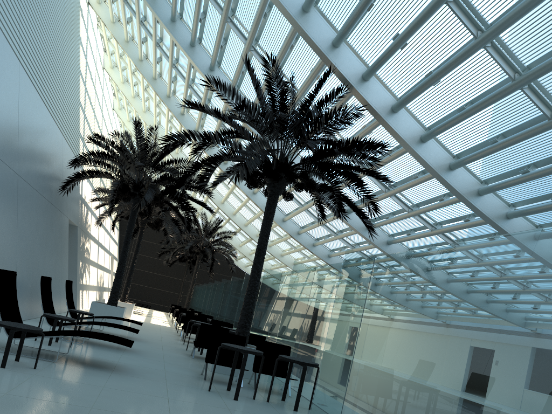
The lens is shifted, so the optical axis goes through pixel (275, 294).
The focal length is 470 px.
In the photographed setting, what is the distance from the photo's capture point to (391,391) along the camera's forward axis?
6.02 meters

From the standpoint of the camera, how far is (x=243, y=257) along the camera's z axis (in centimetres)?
3708

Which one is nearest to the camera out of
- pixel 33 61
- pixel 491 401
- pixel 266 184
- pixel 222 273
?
pixel 491 401

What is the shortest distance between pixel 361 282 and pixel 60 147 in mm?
12076

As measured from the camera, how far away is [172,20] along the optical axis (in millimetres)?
15334

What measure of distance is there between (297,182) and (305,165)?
1.38 feet

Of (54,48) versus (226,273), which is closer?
(54,48)

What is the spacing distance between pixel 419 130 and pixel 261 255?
4.66 m

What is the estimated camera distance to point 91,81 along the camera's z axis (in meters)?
21.8

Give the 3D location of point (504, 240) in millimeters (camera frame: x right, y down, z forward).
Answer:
(2262, -532, 4646)

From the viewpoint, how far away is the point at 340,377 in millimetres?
7291

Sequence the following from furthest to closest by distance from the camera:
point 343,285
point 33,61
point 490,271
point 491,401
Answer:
point 33,61
point 343,285
point 490,271
point 491,401

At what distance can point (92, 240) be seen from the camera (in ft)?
74.3

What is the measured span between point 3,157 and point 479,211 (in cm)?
1054

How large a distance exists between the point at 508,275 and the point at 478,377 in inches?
39.9

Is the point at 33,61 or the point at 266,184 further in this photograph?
the point at 33,61

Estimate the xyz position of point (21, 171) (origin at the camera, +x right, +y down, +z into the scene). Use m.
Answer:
(-5.82, -2.81, 10.76)

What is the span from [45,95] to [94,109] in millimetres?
10964

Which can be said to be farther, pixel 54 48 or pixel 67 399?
pixel 54 48

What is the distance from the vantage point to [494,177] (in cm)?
1096

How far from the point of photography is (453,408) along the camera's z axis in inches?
189

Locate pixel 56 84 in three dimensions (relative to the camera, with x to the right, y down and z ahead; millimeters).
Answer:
(-6668, -6361, 14266)

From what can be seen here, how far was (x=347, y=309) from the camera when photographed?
7318 mm
